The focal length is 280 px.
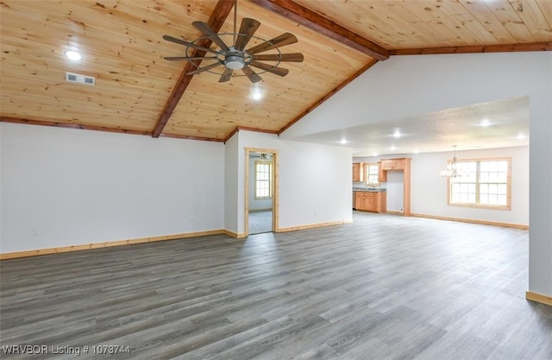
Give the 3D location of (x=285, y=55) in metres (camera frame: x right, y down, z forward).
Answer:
(0.10, -1.31, 2.95)

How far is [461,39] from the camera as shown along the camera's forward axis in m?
3.57

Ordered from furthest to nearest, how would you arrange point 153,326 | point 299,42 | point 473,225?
point 473,225, point 299,42, point 153,326

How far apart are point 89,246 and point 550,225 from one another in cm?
736

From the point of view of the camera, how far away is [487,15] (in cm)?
285

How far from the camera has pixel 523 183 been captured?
805cm

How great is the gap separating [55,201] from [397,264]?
632 centimetres

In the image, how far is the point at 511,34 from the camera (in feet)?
10.2

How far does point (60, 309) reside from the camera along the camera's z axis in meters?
3.03

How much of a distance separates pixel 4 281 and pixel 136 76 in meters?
3.42

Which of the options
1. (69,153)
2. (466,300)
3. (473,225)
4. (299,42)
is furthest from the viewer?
(473,225)

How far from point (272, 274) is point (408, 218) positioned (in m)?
7.50

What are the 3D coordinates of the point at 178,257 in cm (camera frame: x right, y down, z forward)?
(-175, 139, 501)

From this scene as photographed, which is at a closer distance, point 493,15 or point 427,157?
point 493,15

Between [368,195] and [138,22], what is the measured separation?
34.4 feet

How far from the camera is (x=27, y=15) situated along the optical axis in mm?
3131

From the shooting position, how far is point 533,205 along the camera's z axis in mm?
3299

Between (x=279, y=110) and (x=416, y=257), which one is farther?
(x=279, y=110)

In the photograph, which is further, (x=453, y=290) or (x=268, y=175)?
(x=268, y=175)

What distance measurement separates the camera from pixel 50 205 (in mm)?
5297

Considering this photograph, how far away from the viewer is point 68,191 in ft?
18.0

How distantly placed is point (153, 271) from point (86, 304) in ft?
3.72

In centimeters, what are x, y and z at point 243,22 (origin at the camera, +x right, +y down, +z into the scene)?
(-28, -138, 244)
